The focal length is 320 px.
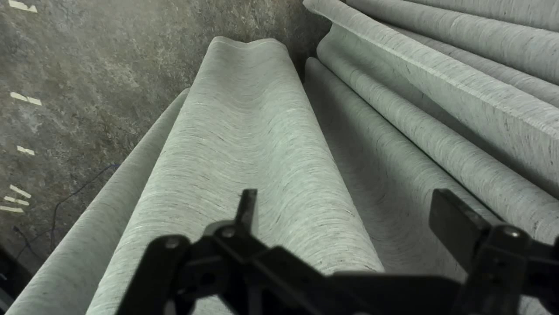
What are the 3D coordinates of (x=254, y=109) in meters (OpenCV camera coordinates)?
(-0.061, -0.114, 0.744)

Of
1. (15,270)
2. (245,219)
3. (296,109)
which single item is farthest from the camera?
(15,270)

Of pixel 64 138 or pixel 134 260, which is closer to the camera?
pixel 134 260

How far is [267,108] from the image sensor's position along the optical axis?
67.8 centimetres

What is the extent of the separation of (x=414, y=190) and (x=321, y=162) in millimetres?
155

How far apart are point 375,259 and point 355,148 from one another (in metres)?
0.427

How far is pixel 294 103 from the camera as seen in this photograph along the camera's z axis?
601 mm

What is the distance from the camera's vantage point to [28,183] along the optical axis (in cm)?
166.0

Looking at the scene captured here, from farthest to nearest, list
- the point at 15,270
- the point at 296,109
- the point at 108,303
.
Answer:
1. the point at 15,270
2. the point at 296,109
3. the point at 108,303

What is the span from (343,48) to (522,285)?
96.3cm

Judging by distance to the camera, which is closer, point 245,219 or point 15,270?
point 245,219

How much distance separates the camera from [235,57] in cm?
101.4

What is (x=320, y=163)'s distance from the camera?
424 mm

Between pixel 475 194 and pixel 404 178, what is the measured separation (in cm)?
13.3

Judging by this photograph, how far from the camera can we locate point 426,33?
0.653 meters

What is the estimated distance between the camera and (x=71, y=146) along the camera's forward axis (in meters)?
1.579

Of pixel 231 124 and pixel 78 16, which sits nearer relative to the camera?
pixel 231 124

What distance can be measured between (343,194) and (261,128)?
0.313m

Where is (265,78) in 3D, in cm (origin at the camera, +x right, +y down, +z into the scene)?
(-3.9, -20.6, 82.8)

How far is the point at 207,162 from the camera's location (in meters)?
0.504

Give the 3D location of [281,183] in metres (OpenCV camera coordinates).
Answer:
(0.001, 0.034, 0.437)

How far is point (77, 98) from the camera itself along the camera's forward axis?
1468 millimetres

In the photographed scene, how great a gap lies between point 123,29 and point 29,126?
2.244 ft
